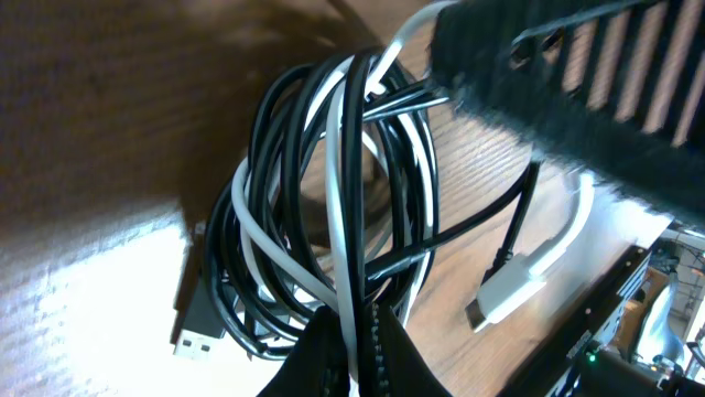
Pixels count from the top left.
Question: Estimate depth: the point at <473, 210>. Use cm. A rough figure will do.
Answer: about 20 centimetres

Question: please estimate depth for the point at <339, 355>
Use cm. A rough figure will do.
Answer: about 8 centimetres

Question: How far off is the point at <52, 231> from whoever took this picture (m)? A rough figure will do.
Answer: about 0.09 metres

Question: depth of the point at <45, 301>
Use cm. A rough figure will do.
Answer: about 9 centimetres

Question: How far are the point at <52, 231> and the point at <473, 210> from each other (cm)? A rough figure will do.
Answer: about 18 centimetres

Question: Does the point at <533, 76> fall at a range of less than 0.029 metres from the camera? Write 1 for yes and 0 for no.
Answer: 0

